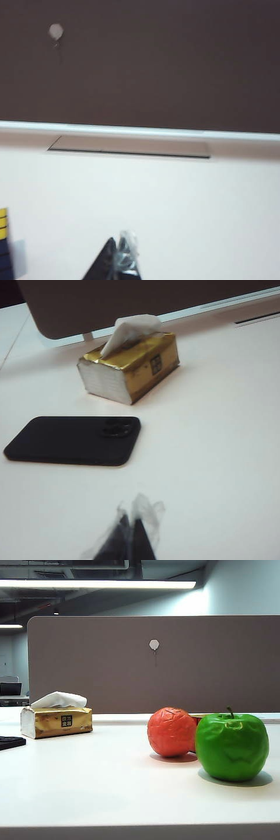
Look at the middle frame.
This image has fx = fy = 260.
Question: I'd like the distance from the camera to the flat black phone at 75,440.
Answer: ~0.326 m

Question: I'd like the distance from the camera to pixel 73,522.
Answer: ~0.245 m

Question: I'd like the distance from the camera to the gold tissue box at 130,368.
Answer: ~0.365 m

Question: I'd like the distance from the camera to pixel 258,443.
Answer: ~0.277 m

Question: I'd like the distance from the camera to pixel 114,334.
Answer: ~0.382 m

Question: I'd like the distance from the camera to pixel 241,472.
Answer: ~0.251 m

